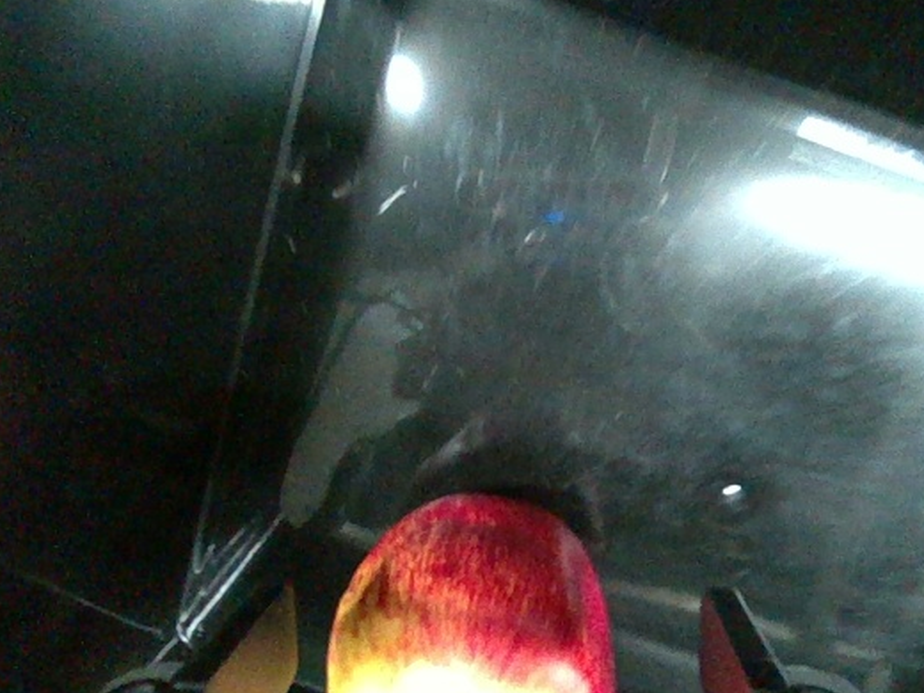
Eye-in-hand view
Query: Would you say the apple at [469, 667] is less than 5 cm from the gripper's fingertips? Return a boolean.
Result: true
